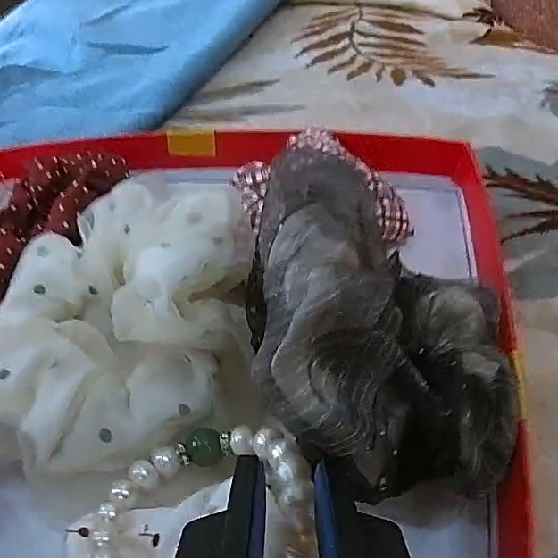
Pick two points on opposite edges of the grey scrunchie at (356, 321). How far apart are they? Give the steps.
Real span ≈ 9.0 cm
Edges: (353, 156), (402, 495)
Span in the image = √((402 − 353)² + (495 − 156)²) = 343 px
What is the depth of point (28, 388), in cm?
15.2
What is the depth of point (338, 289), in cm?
11.8
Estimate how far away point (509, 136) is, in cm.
28.6
